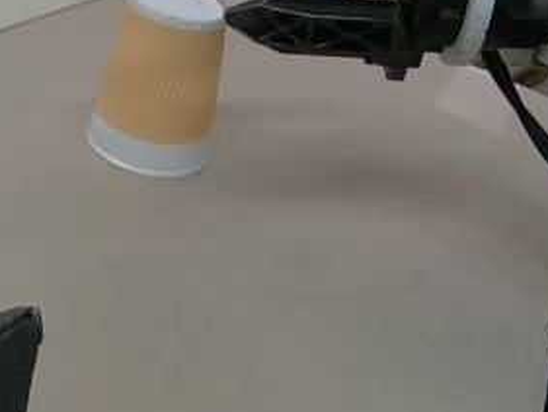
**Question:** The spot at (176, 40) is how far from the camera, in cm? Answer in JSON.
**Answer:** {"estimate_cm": 37}

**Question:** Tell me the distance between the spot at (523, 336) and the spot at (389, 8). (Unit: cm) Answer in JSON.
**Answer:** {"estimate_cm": 16}

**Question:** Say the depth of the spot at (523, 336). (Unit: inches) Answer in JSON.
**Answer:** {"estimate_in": 14}

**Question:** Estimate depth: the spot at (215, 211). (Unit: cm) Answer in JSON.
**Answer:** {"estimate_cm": 38}

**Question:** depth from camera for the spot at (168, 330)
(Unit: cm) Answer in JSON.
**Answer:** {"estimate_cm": 30}

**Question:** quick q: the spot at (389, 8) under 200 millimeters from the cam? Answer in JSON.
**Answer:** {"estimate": false}

